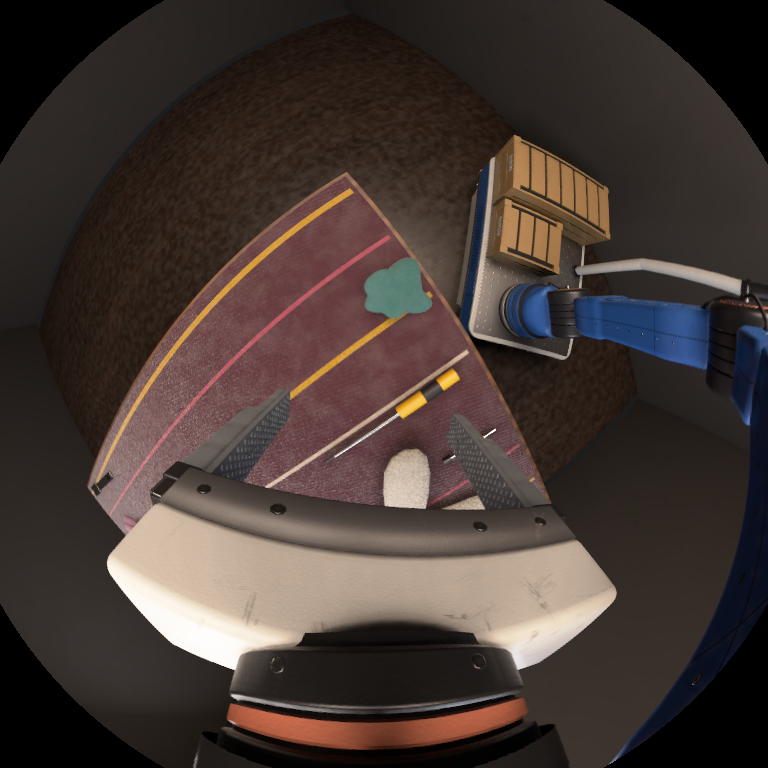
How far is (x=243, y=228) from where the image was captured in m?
1.047

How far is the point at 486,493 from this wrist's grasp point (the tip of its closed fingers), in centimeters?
10.7

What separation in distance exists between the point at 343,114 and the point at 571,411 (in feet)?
7.196

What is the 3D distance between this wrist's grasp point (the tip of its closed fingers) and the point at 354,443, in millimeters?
362

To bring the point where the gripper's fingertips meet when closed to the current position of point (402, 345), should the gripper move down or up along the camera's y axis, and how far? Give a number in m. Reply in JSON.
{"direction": "up", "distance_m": 0.102}

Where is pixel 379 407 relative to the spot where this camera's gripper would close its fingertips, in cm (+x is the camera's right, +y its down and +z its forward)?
(0.1, 2.3, 34.5)

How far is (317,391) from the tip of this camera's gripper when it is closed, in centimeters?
35.4

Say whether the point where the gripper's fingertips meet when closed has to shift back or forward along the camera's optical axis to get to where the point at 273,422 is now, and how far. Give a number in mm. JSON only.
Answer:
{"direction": "back", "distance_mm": 45}

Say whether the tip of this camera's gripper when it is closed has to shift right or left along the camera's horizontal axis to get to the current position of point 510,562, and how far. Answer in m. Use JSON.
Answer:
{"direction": "right", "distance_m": 0.043}

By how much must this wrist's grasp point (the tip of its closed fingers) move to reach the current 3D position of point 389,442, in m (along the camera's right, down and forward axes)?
(0.023, 0.102, 0.367)

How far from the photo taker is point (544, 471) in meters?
1.485

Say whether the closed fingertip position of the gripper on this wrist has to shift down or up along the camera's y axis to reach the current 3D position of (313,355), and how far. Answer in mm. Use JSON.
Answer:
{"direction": "up", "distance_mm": 83}

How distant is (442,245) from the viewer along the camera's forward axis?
1125 mm

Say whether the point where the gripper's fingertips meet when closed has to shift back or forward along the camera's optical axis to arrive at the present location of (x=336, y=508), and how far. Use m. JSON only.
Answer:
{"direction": "back", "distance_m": 0.137}

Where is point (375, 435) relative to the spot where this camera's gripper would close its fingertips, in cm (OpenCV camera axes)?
(-0.8, 8.5, 36.1)

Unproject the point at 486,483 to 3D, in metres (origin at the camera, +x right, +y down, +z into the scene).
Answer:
(0.057, 0.055, 0.134)

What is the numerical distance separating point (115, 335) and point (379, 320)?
1.901 meters

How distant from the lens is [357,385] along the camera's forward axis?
0.538 meters

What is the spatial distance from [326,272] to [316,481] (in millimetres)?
465

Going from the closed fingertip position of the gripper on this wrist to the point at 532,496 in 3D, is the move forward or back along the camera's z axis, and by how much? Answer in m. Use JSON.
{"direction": "back", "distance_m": 0.105}
